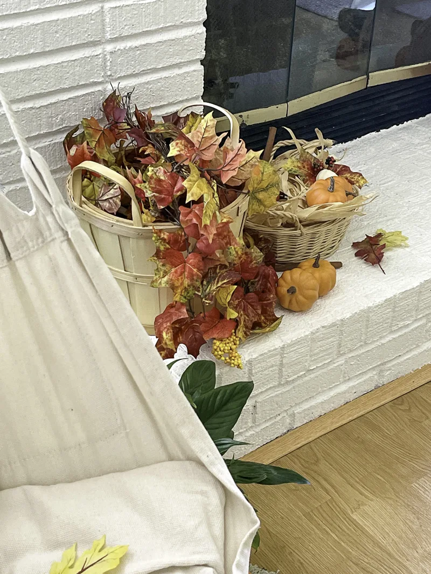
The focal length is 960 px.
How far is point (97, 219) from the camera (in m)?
1.608
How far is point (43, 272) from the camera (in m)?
1.304
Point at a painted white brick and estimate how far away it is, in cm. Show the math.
Pixel: (156, 52)
Endpoints: (108, 65), (204, 41)
Span in pixels = √((204 - 108)² + (65 - 41)²) = 99 px
Actual span ≈ 18.2 cm
Depth = focal length × actual span / span in pixels = 960 × 18.2 / 99 = 176.5 cm
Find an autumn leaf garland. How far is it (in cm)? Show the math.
Pixel: (192, 205)
Endpoints: (114, 90), (248, 335)
Span in pixels = √((248 - 114)² + (335 - 90)²) = 279 px
Actual span ≈ 48.0 cm
Depth = focal length × actual span / span in pixels = 960 × 48.0 / 279 = 165.2 cm
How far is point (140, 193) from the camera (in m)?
1.610
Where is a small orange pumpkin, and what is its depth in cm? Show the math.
Pixel: (328, 191)
Endpoints: (306, 197), (351, 186)
Span in pixels = √((351 - 306)² + (197 - 186)²) = 46 px
Actual span ≈ 9.1 cm
Depth = focal length × actual span / span in pixels = 960 × 9.1 / 46 = 189.9 cm
